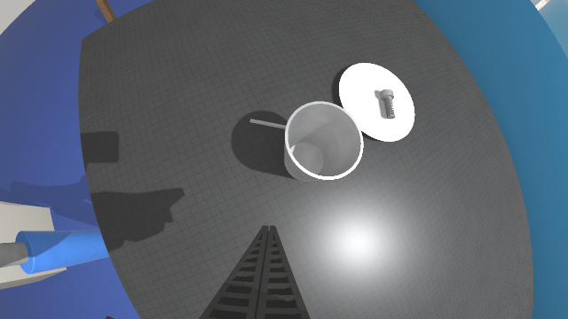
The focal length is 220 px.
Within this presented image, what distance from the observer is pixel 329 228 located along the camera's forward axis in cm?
30.7

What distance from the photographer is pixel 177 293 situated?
254 millimetres

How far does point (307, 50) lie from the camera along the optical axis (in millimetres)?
377

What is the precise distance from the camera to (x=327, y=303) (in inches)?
10.96

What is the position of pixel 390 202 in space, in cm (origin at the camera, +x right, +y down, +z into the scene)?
(17.2, 7.0, 32.8)

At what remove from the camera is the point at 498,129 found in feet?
1.397

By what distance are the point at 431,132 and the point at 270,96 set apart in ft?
1.058

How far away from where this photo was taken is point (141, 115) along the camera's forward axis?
308 millimetres

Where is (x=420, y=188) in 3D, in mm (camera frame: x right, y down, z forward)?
(242, 51, 342)

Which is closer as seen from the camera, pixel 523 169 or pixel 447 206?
pixel 447 206

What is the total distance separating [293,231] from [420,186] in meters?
0.240

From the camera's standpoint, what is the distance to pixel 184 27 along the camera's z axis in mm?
360

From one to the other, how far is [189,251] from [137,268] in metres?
0.096

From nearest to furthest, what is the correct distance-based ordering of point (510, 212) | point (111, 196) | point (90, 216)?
point (111, 196), point (510, 212), point (90, 216)

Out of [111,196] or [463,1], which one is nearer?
[111,196]

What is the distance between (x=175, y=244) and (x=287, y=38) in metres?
0.398

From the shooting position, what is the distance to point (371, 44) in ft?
1.334

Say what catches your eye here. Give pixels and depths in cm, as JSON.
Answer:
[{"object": "cup", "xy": [321, 142], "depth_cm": 31.1}, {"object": "bolt", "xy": [388, 104], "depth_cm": 34.7}, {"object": "plate", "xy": [370, 104], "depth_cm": 36.2}]
